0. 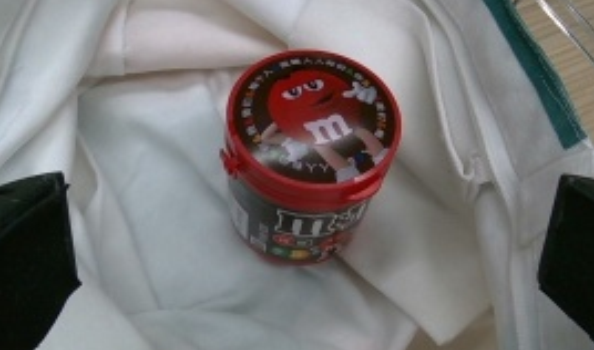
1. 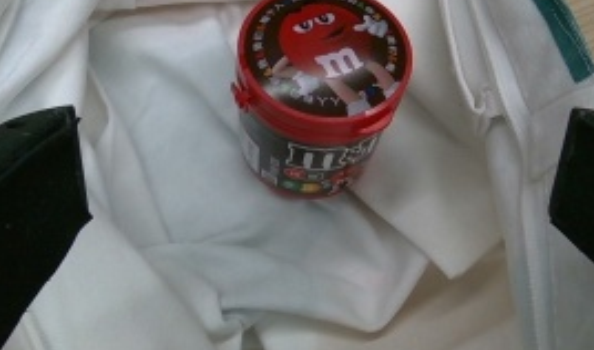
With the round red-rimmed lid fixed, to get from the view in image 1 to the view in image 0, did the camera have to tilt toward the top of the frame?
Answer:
yes
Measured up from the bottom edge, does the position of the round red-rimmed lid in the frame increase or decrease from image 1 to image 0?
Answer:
decrease
